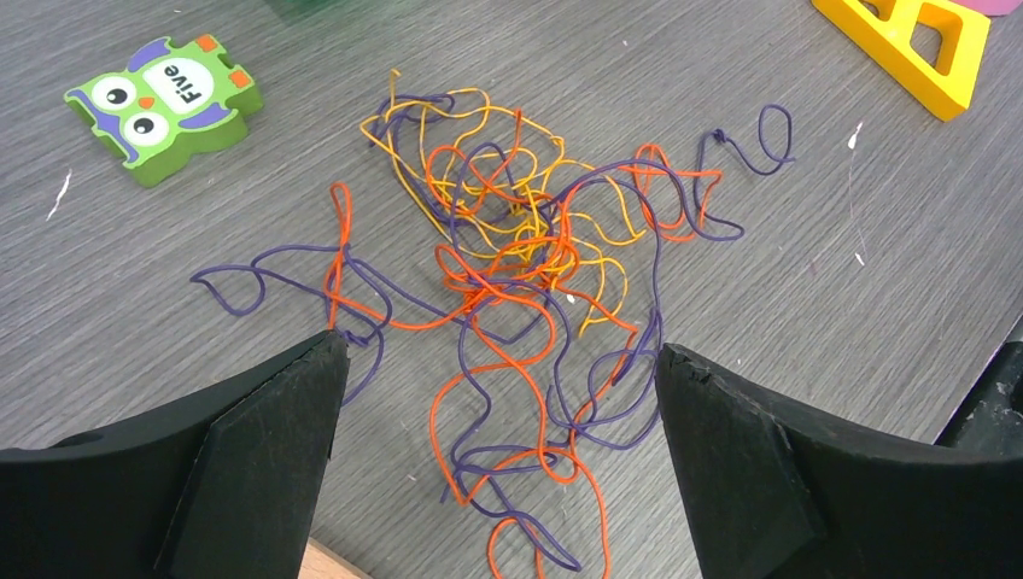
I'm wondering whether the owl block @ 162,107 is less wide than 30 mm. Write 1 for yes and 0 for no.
0

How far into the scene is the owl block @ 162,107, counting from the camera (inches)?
Approx. 9.2 in

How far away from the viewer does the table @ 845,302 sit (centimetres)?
Approx. 30.0 cm

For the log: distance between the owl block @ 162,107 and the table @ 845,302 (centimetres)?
Approx. 37.0 cm

